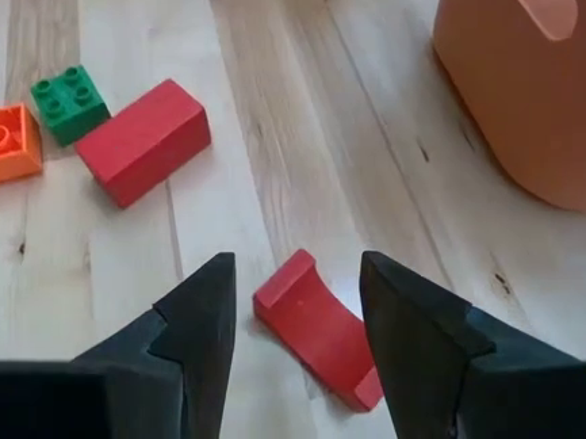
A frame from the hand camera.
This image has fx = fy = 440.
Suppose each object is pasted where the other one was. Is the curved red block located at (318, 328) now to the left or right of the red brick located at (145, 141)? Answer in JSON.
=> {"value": "left"}
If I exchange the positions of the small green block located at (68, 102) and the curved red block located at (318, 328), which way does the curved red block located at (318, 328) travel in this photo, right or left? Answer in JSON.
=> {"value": "left"}
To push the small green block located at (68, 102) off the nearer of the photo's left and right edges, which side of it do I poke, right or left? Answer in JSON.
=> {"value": "right"}
